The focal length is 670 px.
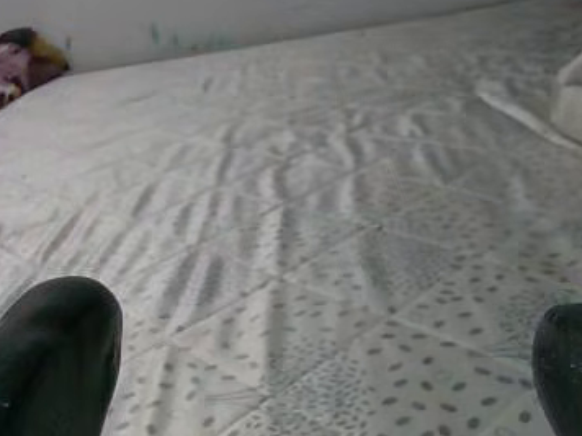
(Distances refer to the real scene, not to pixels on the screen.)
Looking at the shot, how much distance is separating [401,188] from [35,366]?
53.8 centimetres

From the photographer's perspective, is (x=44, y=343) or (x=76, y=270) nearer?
(x=44, y=343)

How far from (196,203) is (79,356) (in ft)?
1.829

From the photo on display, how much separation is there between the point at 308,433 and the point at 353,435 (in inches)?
0.90

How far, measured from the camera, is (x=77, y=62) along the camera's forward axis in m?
1.387

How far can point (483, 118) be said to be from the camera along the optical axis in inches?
29.06

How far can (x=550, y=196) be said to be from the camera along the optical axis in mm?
538

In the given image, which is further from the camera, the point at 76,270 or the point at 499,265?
the point at 76,270

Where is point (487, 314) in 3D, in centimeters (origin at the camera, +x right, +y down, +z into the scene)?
(11.7, 5.8, 39.4)

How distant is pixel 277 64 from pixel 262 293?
29.69 inches

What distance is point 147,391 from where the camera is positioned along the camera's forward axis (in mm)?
373

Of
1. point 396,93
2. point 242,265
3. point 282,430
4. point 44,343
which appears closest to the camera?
point 44,343

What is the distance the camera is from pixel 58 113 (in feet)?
3.516

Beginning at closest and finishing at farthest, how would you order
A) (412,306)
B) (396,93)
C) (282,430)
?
(282,430), (412,306), (396,93)

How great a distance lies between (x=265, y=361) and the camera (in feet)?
1.252

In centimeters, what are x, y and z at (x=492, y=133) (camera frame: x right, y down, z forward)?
(20.6, -8.6, 69.1)

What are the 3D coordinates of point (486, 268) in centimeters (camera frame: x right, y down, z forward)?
(13.1, 3.4, 44.5)

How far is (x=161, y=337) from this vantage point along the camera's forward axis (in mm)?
425

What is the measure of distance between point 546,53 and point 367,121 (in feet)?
1.053

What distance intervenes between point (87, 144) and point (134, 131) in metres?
0.065

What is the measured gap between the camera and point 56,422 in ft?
0.247

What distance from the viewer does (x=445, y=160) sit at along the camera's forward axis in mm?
641

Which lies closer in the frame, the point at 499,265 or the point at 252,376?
the point at 252,376
